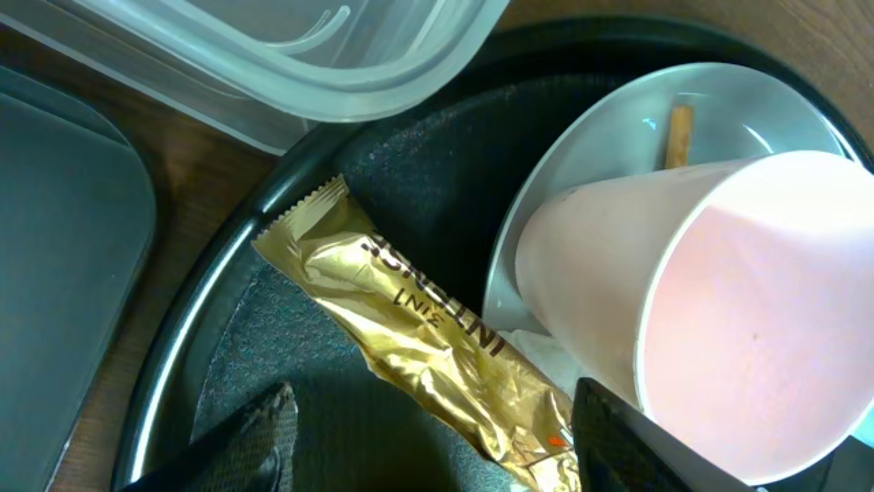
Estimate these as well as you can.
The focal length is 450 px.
The TCP must translate sideways to align with the plate at column 600, row 137, by 63 mm to the right.
Measured along the approach axis, the fingertips are short of the plate at column 600, row 137 by 100 mm.
